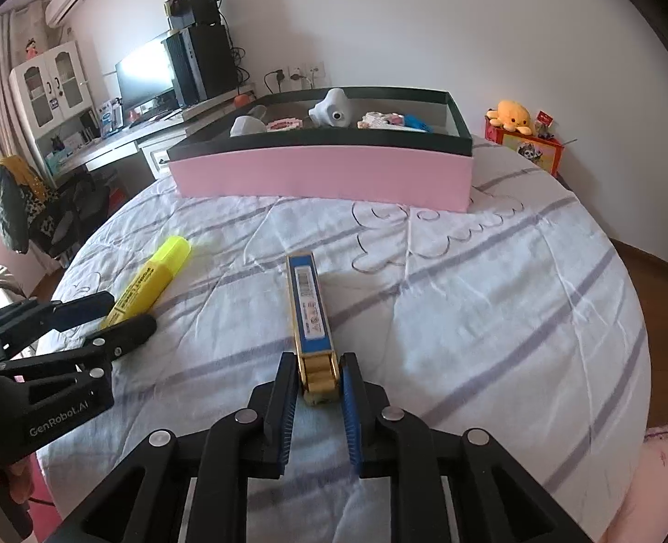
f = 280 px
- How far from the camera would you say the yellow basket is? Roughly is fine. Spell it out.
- Yellow basket not found.
